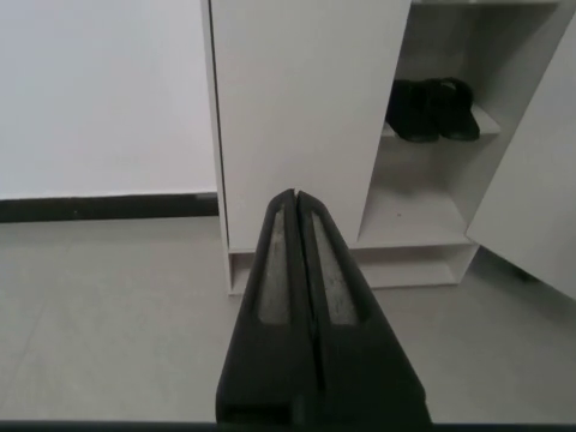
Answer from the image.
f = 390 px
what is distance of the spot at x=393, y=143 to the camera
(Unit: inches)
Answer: ~38.4 in
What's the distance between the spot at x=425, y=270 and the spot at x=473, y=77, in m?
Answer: ~0.421 m
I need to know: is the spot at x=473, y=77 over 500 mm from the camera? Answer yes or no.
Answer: yes
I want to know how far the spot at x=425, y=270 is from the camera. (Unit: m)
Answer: ~0.923 m
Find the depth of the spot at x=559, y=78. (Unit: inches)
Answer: ~23.5 in
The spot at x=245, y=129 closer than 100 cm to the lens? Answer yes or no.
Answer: yes
